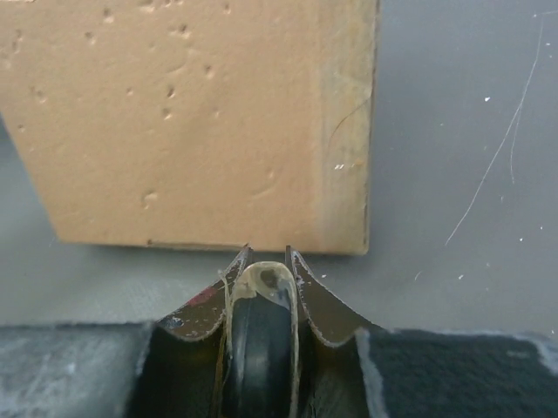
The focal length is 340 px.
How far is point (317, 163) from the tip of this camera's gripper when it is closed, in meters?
0.049

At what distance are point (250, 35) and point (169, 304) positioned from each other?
0.154 metres

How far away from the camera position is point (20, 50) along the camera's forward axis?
5.99 inches

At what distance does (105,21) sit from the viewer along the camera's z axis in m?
0.140

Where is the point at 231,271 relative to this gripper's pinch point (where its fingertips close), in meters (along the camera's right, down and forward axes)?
(-0.014, 0.002, -0.024)

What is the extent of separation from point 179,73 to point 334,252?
116 mm

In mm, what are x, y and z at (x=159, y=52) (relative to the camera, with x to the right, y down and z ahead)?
(-50, -67, 143)

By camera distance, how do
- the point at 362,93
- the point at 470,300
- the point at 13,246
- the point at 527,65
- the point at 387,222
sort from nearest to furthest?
the point at 362,93 → the point at 470,300 → the point at 387,222 → the point at 13,246 → the point at 527,65

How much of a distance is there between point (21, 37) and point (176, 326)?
0.512 feet

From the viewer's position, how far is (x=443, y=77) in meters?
0.300

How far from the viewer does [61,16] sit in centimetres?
14.2

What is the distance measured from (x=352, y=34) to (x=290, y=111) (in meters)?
0.038

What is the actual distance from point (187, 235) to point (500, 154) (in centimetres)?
22.4

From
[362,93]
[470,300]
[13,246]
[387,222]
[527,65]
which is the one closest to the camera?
[362,93]

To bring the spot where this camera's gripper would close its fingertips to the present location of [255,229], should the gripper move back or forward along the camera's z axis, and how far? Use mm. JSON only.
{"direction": "forward", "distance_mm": 35}

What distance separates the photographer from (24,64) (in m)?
0.155

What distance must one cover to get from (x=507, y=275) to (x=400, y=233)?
0.062 meters

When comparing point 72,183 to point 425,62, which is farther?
point 425,62

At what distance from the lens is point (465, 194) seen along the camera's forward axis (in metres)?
0.227

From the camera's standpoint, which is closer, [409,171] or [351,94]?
[351,94]

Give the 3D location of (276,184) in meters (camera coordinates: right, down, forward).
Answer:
(-0.001, -0.014, 0.167)

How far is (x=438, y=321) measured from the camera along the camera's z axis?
182 mm

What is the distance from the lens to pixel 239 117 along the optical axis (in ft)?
0.500

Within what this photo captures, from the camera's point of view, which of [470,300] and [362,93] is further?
[470,300]

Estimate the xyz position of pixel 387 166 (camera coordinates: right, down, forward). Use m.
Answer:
(0.079, -0.033, 0.248)

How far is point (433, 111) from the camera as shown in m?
0.277

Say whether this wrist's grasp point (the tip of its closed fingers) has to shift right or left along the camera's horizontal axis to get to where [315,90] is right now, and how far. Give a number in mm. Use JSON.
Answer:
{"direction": "right", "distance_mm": 19}
